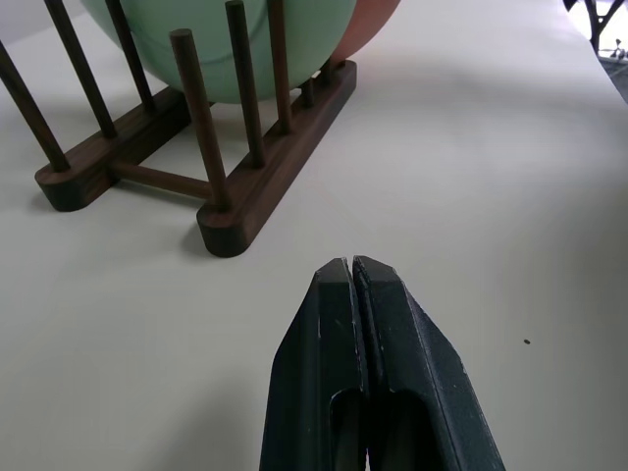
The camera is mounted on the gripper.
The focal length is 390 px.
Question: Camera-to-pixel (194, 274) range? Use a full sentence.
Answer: Pixel (194, 274) sits 19.0 centimetres from the camera.

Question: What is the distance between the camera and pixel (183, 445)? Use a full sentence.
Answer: Pixel (183, 445) is at a depth of 12.7 centimetres.

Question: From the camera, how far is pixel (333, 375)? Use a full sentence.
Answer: Pixel (333, 375) has a depth from the camera of 6.0 centimetres.

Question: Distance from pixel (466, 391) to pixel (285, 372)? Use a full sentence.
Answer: Measured point to point, pixel (285, 372) and pixel (466, 391) are 2.9 centimetres apart.

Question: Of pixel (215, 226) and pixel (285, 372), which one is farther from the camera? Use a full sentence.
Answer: Of pixel (285, 372) and pixel (215, 226), the more distant from the viewpoint is pixel (215, 226).

